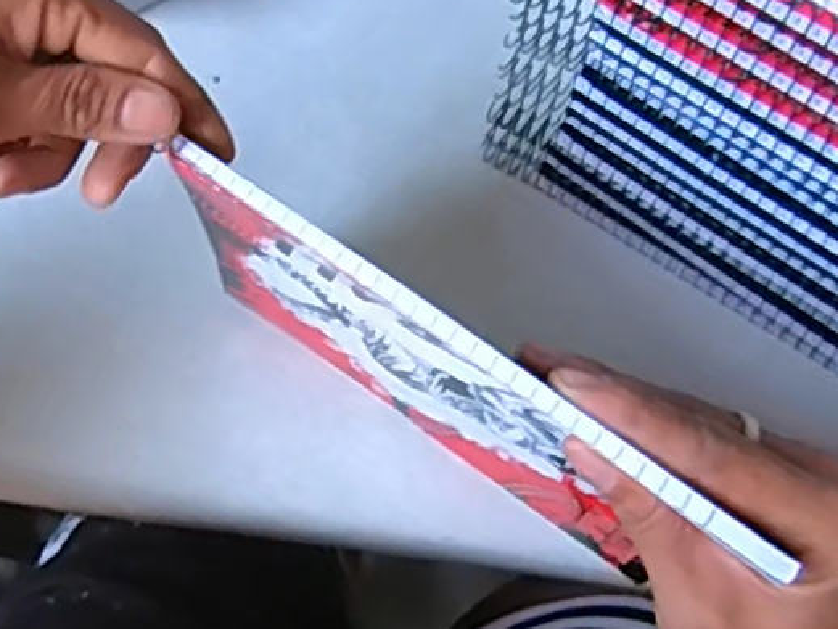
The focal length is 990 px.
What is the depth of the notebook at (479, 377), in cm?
32.8
